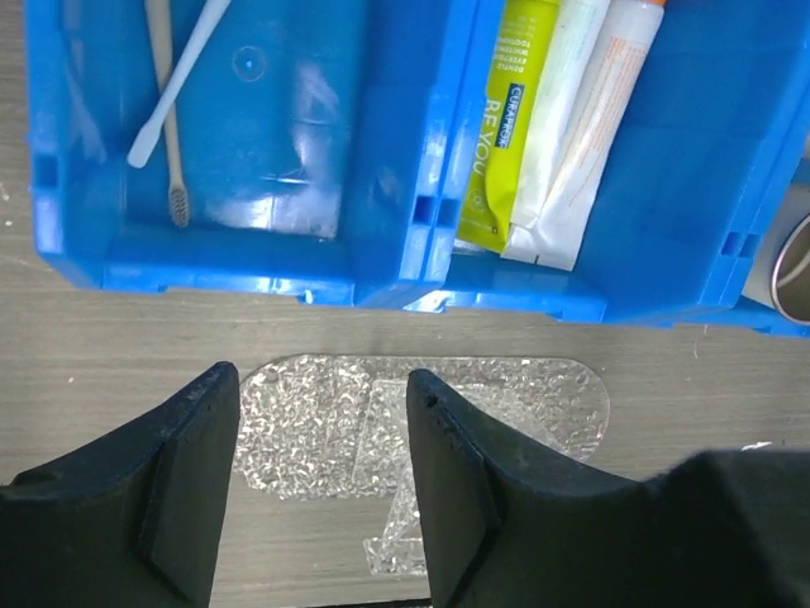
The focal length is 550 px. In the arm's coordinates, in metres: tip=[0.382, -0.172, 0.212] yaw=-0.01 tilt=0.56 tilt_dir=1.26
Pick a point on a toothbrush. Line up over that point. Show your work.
Toothbrush: at (146, 142)
Going straight down, the gripper lands at: (267, 233)
Gap right in the image ≈ -0.062 m
Gap up in the image ≈ 0.052 m
Image right, in the arm's axes = (cos(yaw), sin(yaw)) = (cos(-0.01), sin(-0.01)) = (1.000, -0.010)
Image up, in the arm's axes = (-sin(yaw), cos(yaw)) = (0.010, 1.000)
Move = gap right × image right + gap up × image up = -0.062 × (1.000, -0.010) + 0.052 × (0.010, 1.000) = (-0.061, 0.053) m
Goal = tip + move = (0.382, -0.172) + (-0.061, 0.053) = (0.321, -0.119) m
Length of the move = √((-0.061)² + 0.053²) = 0.081 m
Lined up before the move (within 0.02 m)? 0.081 ≥ 0.02, so no
